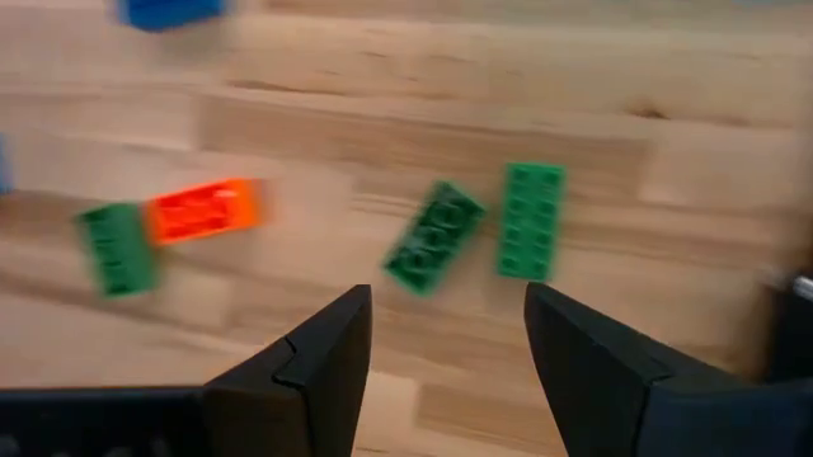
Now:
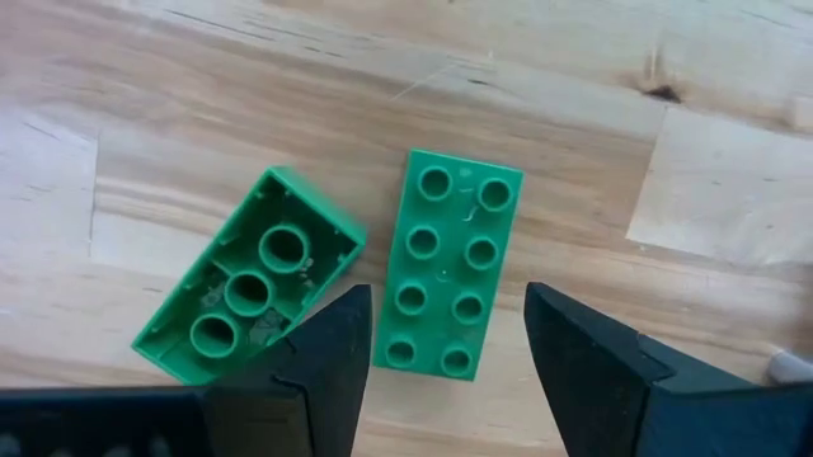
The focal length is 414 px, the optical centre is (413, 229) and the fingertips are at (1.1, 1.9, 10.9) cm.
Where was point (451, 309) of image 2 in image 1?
[534, 240]
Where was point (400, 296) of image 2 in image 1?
[507, 234]
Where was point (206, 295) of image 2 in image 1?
[410, 244]
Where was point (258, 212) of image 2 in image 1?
[432, 202]
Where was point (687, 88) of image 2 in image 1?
[668, 110]
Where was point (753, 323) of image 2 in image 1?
[747, 248]
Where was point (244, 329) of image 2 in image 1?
[431, 257]
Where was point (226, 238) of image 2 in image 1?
[417, 216]
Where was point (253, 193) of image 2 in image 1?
[428, 194]
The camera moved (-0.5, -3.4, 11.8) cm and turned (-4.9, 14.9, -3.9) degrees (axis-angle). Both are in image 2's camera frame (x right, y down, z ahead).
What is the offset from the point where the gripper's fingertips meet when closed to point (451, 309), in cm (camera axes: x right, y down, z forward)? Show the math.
Match in image 1: (534, 240)
Lens distortion: small
With the camera's turn undone = (534, 240) rotated by (4.9, -14.9, 3.9) degrees = (423, 209)
Disparity in y = 209 - 309 = -100 px
Pixels from centre = 209 - 229 = -20 px
Depth = (focal length · move down - pixels from centre · move ahead) / disparity = (414 · (-3.4) - (-20) · 11.8) / (-100) = (-1407.6 - (-236)) / (-100) = -1171.6 / (-100) = 11.7 cm
Right of the camera = (x - centre x) · depth / focal length = (451 - 413) · 11.7 / 414 = 1.1 cm
Down from the camera = (y - centre y) · depth / focal length = (309 - 229) · 11.7 / 414 = 2.3 cm
From the fingertips = (right, down, depth) - fingertips = (1.1, 2.3, 11.7) - (1.1, 1.9, 10.9) = (0.0, 0.4, 0.8) cm
Between the fingers? maybe
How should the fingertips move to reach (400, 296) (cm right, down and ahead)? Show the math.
Match in image 1: (507, 234)
Lens distortion: small
With the camera's turn undone = (507, 234) rotated by (4.9, -14.9, 3.9) degrees = (399, 201)
Disparity in y = 201 - 296 = -95 px
Pixels from centre = 201 - 229 = -28 px
Depth = (focal length · move down - pixels from centre · move ahead) / disparity = (414 · (-3.4) - (-28) · 11.8) / (-95) = (-1407.6 - (-330.4)) / (-95) = -1077.2 / (-95) = 11.3 cm
Right of the camera = (x - centre x) · depth / focal length = (400 - 413) · 11.3 / 414 = -0.4 cm
Down from the camera = (y - centre y) · depth / focal length = (296 - 229) · 11.3 / 414 = 1.8 cm
From the fingertips = (right, down, depth) - fingertips = (-0.4, 1.8, 11.3) - (1.1, 1.9, 10.9) = (-1.5, -0.1, 0.4) cm
Between the fingers? yes
